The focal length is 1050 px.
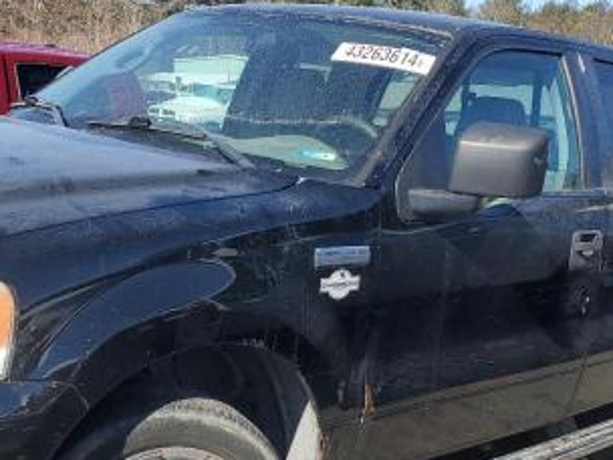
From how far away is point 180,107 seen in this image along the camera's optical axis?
12.3ft

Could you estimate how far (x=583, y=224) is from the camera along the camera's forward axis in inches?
159

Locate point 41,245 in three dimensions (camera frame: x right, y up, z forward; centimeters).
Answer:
(-62, -3, 242)

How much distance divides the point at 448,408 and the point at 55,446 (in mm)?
1612

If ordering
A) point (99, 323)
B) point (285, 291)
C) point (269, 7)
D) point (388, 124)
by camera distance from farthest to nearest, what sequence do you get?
1. point (269, 7)
2. point (388, 124)
3. point (285, 291)
4. point (99, 323)

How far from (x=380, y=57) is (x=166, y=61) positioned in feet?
2.86

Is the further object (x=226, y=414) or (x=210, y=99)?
(x=210, y=99)

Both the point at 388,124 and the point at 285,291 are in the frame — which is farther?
the point at 388,124

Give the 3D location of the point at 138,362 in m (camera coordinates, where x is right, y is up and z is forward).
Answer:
(-0.41, -0.32, 2.53)

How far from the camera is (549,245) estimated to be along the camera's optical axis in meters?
3.86

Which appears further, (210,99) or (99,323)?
(210,99)

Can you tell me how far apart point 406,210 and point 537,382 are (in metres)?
1.10

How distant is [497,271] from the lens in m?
3.62

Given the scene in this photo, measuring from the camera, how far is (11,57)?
23.2ft

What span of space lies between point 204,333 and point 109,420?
33cm

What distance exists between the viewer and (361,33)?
12.5 ft

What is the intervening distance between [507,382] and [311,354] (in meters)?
1.10

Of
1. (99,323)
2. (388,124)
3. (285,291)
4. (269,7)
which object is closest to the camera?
(99,323)

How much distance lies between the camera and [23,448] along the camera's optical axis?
7.55 ft

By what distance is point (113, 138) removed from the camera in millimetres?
3462

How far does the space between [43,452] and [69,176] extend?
2.64 ft

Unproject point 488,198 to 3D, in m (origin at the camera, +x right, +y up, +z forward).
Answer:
(0.57, 0.10, 3.40)

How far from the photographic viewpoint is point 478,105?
381 cm
